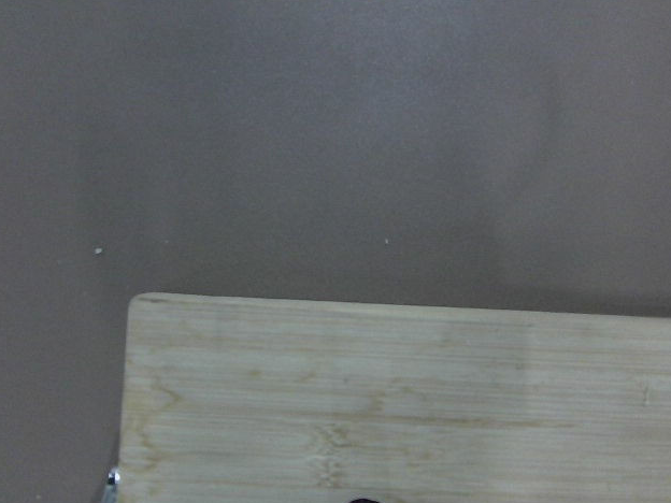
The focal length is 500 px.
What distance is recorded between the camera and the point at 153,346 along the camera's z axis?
0.570ft

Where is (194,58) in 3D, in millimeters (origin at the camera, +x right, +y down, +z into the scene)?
(-56, -77, 197)

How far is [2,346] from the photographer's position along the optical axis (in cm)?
18.9

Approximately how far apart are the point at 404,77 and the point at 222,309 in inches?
4.57

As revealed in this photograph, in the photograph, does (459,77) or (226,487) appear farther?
(459,77)

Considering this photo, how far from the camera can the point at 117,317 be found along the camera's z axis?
19.1cm

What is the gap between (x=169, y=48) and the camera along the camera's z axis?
197 millimetres

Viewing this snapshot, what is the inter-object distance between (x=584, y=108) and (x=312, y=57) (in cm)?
11.3

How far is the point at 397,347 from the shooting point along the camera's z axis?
0.178 m

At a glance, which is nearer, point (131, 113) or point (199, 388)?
point (199, 388)

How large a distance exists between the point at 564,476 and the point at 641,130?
0.461ft

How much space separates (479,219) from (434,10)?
8.7 cm

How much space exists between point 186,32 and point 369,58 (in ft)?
0.241

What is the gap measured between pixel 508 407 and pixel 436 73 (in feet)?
0.433

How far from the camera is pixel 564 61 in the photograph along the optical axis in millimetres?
204

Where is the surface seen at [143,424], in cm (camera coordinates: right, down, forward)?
(-6.7, 6.0, 17.2)

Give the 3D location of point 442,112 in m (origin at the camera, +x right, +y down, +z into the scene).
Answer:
(0.043, -0.056, 0.201)

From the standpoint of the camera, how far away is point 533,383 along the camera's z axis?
0.589 feet

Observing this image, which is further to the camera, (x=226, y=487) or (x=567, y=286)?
(x=567, y=286)

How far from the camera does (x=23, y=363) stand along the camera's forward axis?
189 millimetres

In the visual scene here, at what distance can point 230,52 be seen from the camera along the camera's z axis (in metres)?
0.198
